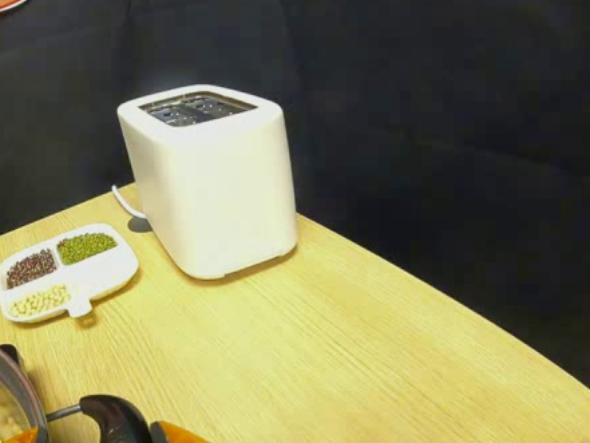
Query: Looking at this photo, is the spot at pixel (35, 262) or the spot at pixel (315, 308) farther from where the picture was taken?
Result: The spot at pixel (35, 262).
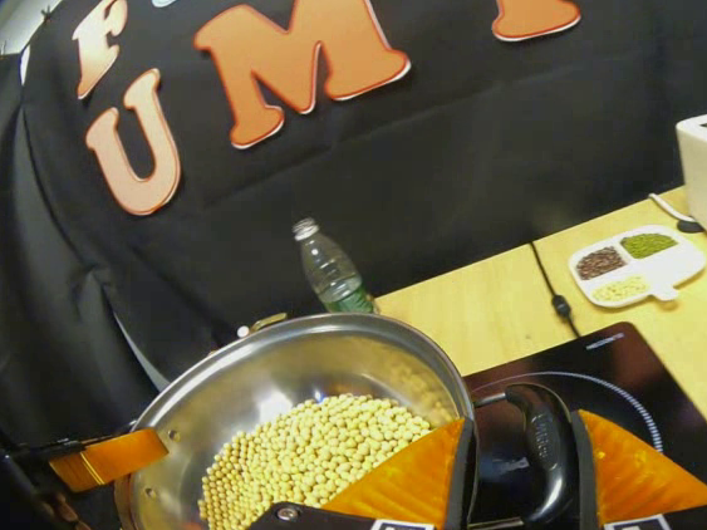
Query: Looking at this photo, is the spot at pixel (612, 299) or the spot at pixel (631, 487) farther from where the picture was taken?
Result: The spot at pixel (612, 299).
